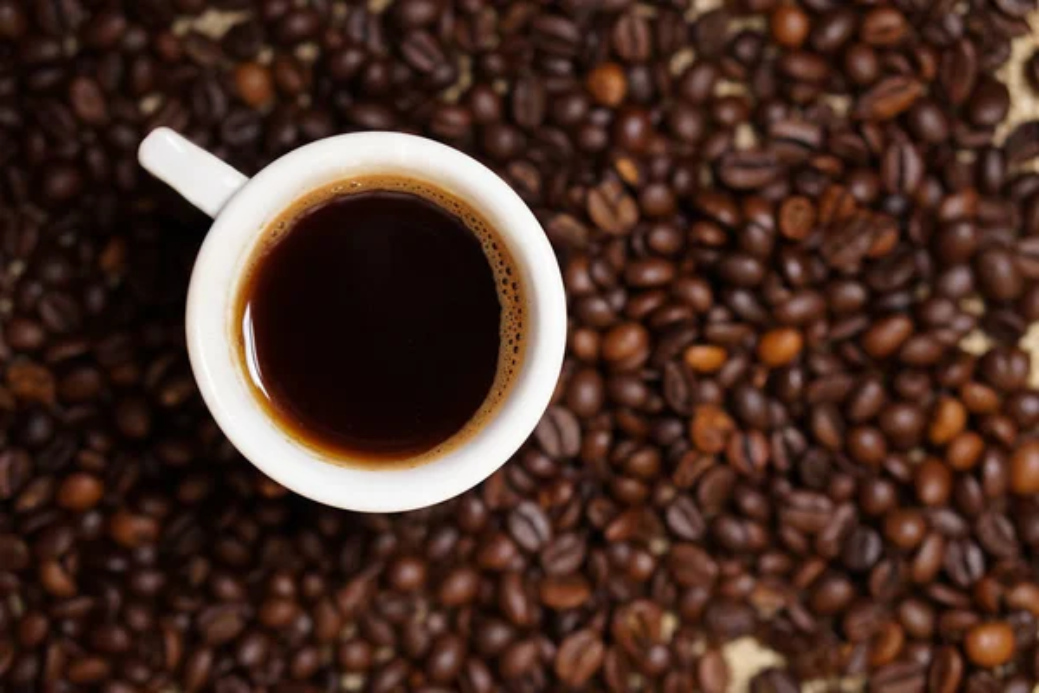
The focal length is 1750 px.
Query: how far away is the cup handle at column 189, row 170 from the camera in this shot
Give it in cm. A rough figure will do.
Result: The distance between the lens and the cup handle at column 189, row 170 is 27 centimeters.
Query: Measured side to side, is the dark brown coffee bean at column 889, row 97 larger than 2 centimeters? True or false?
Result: false
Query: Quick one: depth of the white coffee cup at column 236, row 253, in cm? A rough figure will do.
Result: The depth of the white coffee cup at column 236, row 253 is 28 centimeters.
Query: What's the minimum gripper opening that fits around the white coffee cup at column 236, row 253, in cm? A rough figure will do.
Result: The real width of the white coffee cup at column 236, row 253 is roughly 6 centimeters.
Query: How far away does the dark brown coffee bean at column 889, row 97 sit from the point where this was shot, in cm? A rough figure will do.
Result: Measured from the camera, the dark brown coffee bean at column 889, row 97 is 34 centimeters away.
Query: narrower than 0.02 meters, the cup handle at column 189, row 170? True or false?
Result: true
